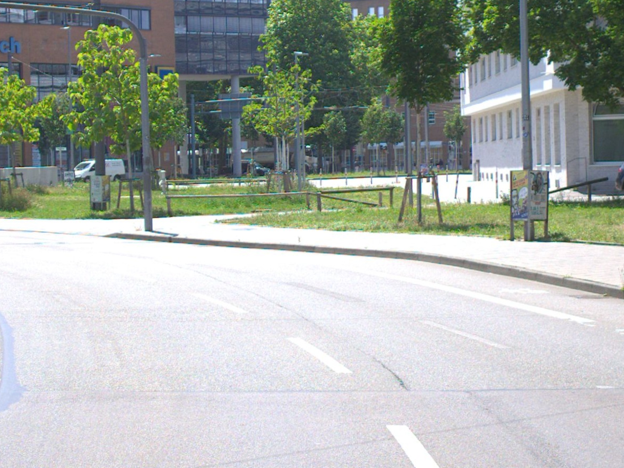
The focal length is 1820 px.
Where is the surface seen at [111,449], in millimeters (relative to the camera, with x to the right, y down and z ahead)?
(-1090, 1163, 9901)

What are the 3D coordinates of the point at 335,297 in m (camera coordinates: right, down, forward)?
(0.29, 0.78, 22.45)

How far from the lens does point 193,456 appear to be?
32.3ft

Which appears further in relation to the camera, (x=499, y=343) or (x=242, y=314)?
(x=242, y=314)

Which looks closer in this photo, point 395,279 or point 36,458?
point 36,458

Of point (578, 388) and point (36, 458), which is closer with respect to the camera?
point (36, 458)

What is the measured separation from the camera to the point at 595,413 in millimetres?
11798

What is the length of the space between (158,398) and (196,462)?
2.69m

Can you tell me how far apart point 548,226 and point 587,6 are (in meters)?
15.1

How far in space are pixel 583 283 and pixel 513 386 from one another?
11438 millimetres

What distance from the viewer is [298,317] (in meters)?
19.4

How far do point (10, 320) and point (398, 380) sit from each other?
6058mm

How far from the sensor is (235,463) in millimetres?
9604

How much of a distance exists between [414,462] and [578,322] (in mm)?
9695

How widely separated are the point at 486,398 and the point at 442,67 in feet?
91.5

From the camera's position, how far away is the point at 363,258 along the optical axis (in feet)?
104

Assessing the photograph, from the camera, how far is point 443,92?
3993cm

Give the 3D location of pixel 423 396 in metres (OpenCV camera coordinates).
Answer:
(0.77, 1.11, 12.53)

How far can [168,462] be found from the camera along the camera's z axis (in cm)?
955

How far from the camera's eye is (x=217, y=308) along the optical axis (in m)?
20.4

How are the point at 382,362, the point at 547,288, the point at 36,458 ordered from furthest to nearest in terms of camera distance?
the point at 547,288, the point at 382,362, the point at 36,458

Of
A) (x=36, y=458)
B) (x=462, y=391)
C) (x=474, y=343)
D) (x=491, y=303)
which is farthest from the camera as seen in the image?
(x=491, y=303)

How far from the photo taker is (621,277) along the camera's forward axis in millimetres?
24586
